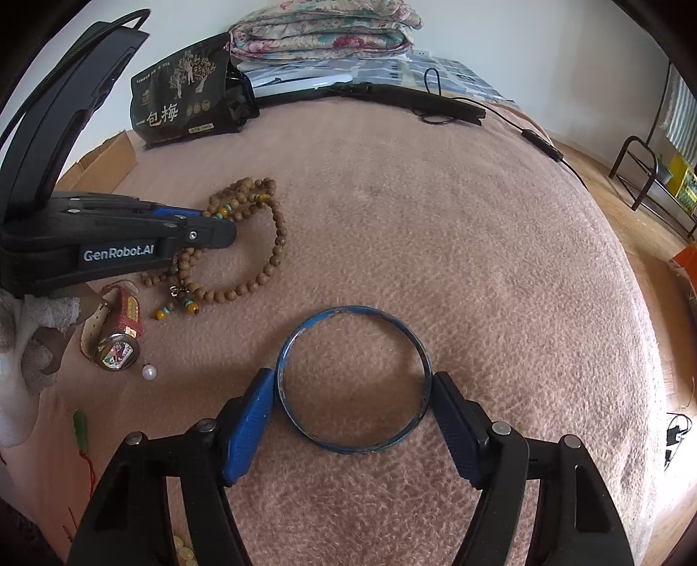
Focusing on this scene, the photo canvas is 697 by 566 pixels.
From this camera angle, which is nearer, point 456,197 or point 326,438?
point 326,438

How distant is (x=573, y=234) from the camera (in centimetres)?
16.3

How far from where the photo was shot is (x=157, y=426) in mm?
103

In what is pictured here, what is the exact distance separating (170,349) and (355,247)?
0.406 feet

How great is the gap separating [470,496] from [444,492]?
0.042 ft

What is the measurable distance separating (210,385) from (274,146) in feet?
0.78

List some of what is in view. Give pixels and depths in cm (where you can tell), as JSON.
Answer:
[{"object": "pink blanket", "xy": [436, 218], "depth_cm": 16.7}, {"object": "loose pearl", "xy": [149, 371], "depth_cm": 11.5}, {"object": "green pendant", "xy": [81, 429]}]

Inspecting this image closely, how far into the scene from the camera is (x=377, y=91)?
29.5 cm

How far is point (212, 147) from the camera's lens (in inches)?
10.16

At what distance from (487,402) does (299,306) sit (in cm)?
10.5

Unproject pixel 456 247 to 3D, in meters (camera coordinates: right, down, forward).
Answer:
(0.065, -0.033, 0.154)

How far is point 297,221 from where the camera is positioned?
0.17 m

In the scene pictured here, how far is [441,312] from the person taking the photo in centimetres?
13.2

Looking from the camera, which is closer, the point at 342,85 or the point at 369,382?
the point at 369,382

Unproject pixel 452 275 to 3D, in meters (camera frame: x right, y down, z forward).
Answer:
(0.058, -0.015, 0.143)

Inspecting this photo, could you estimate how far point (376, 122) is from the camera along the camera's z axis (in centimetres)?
26.4

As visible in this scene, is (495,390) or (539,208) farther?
(539,208)

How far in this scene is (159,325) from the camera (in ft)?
0.44
